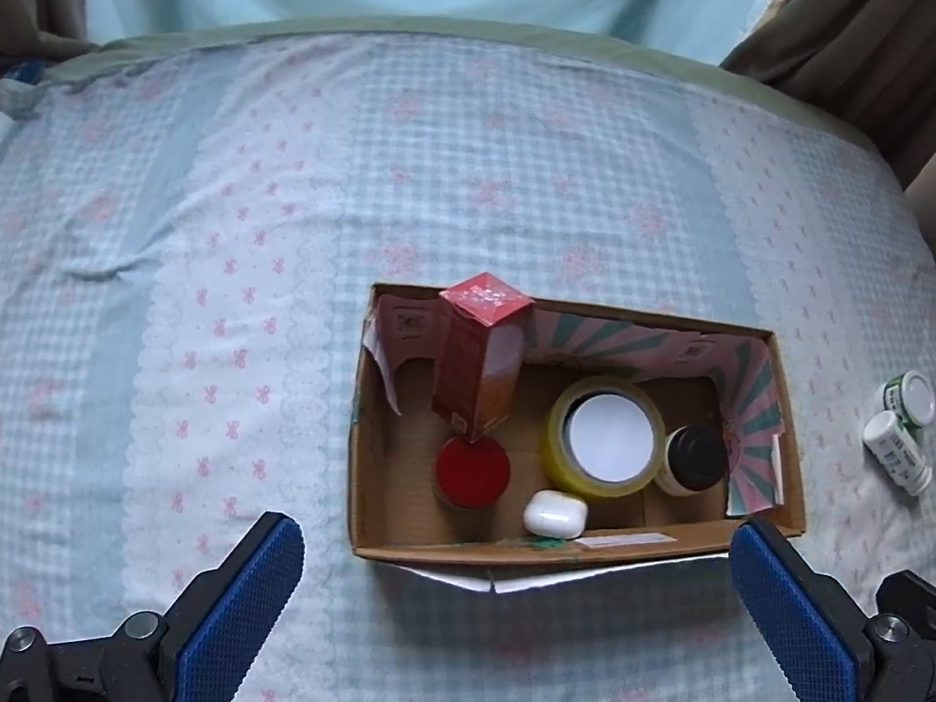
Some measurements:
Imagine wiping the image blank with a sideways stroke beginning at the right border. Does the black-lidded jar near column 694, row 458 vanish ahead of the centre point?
yes

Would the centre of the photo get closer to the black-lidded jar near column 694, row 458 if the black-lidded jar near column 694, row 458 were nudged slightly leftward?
yes

